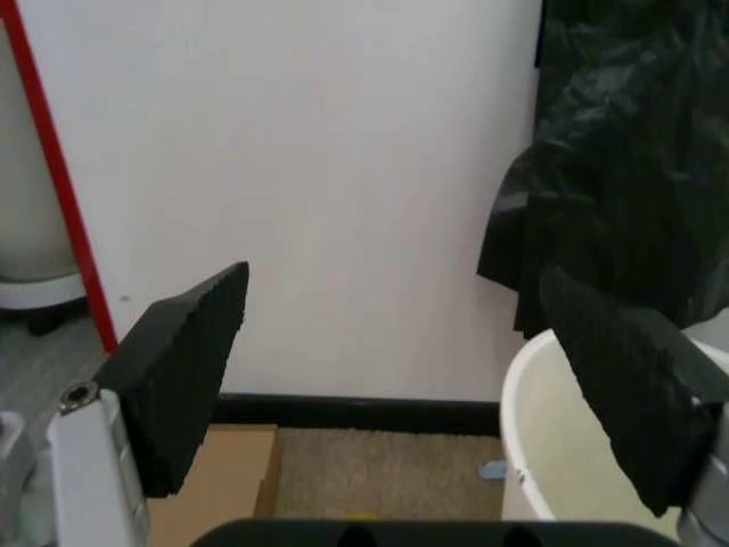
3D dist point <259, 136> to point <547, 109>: 319 mm
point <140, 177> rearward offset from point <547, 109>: 79 mm
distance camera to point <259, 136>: 435 mm
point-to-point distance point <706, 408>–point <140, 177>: 539 mm
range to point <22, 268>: 724 mm
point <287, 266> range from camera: 484 mm
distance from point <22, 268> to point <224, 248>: 552 mm
